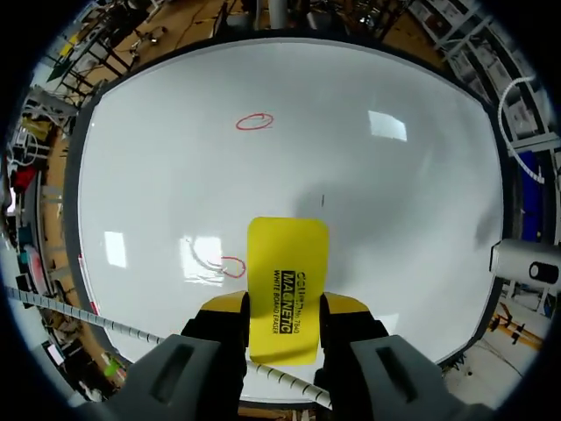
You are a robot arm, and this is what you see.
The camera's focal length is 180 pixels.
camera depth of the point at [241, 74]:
179 millimetres
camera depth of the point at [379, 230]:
184 millimetres
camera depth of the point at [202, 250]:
187 millimetres
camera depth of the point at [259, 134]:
182 millimetres
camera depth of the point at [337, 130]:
181 millimetres
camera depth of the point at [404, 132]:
179 millimetres
